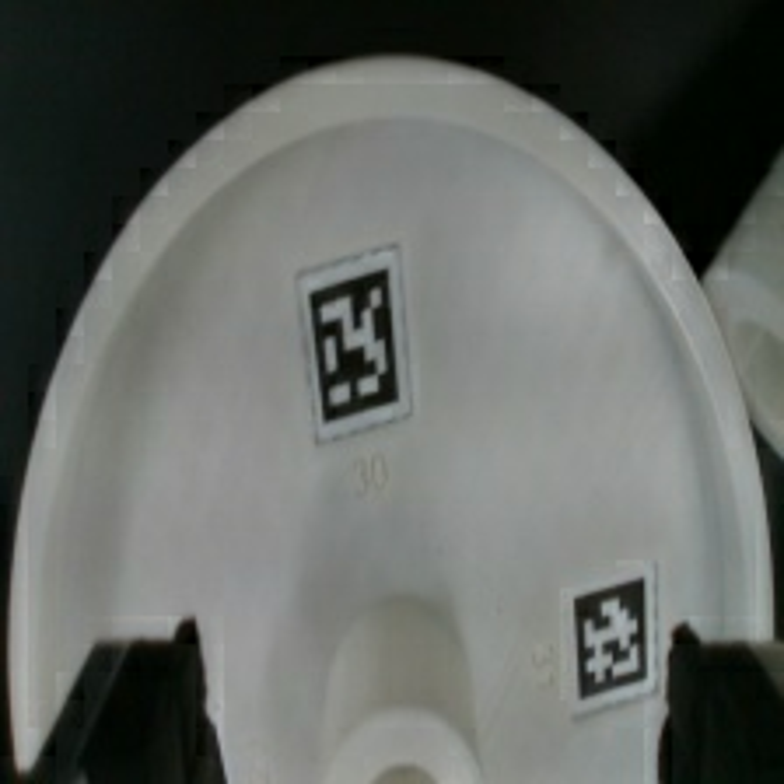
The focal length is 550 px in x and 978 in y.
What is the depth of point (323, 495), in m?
0.145
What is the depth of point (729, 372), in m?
0.131
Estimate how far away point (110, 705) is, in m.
0.070
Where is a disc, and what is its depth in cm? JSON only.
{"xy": [397, 386], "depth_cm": 14.1}
